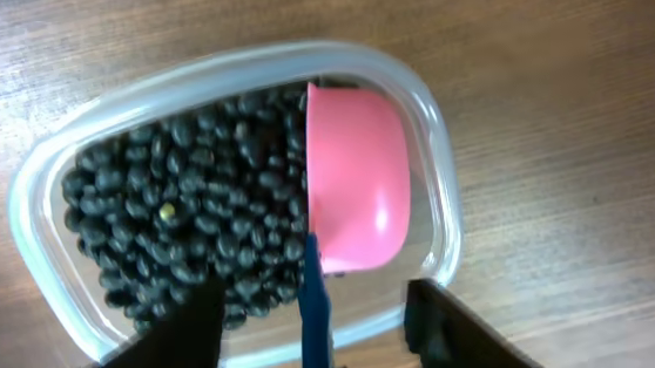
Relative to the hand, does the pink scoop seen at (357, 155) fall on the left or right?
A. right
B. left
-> A
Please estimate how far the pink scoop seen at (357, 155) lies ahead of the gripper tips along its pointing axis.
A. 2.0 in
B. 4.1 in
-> A
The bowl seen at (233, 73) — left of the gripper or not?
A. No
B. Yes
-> B
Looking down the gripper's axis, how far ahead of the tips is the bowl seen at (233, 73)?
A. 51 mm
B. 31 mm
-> A
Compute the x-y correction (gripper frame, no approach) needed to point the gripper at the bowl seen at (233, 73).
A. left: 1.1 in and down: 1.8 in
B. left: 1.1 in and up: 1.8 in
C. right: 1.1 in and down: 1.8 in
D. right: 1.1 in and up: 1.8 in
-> B
